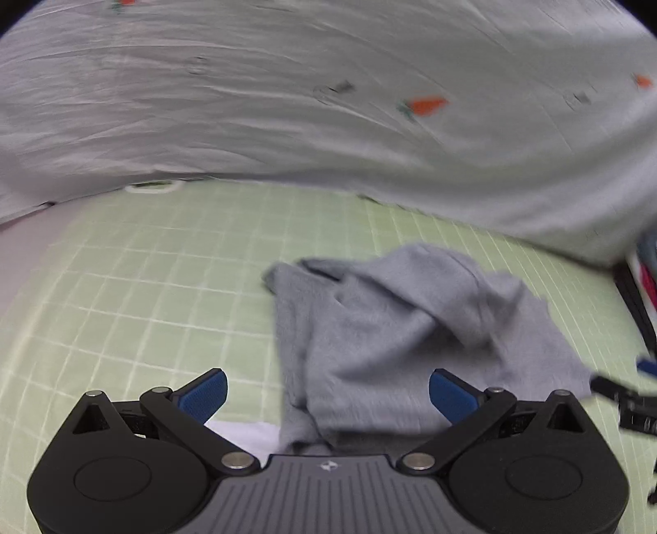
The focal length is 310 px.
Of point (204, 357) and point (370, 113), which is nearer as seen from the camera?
point (204, 357)

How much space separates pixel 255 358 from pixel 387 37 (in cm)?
42.3

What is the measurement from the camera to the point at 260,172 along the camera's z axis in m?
0.43

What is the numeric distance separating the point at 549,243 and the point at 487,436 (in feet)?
1.94

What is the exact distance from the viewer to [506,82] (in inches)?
12.31

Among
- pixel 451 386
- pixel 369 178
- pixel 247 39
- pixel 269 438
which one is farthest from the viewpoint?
pixel 369 178

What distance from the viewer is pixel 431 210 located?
0.47m

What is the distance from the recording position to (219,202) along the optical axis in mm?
386

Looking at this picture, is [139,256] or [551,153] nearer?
[139,256]

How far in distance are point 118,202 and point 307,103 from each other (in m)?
0.31

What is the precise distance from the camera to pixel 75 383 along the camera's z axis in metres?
0.19

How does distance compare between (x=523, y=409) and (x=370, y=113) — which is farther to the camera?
(x=370, y=113)

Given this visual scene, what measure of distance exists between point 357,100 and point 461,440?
434 mm

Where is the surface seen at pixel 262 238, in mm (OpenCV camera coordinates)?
(-75, -68, 349)

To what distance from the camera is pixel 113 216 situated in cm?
33.8

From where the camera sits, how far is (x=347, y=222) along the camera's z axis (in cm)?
39.8

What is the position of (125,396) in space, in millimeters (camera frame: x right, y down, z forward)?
(-160, 80, 196)

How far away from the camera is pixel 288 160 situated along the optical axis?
42.3 cm

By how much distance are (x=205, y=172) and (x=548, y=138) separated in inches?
22.56

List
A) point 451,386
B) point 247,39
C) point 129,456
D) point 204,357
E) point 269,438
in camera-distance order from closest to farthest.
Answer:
point 129,456
point 451,386
point 269,438
point 204,357
point 247,39

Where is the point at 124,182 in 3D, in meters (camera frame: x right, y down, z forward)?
(-0.315, -0.178, 0.378)

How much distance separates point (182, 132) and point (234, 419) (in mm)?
395

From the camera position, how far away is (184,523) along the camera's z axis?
0.04m
